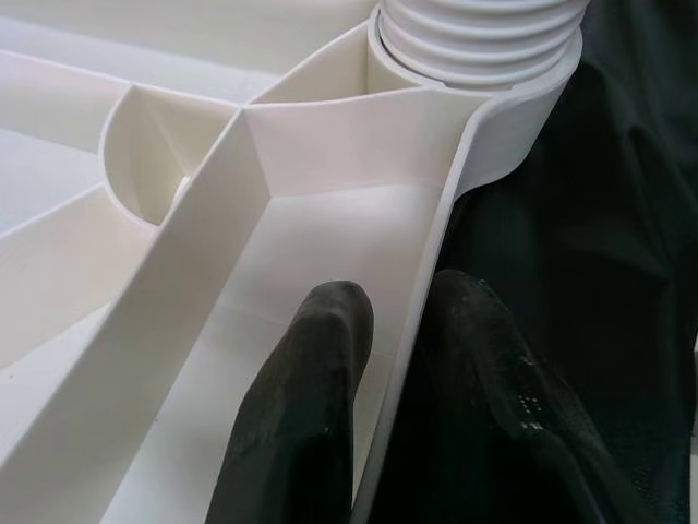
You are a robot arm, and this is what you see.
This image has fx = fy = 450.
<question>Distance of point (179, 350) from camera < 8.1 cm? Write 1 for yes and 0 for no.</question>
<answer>0</answer>
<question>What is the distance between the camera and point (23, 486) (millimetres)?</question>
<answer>87 mm</answer>
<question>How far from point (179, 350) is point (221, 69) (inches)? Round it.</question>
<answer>4 in</answer>
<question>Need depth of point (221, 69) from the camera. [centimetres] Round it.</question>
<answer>18 cm</answer>
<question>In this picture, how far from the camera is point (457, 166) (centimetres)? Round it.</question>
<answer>11 cm</answer>
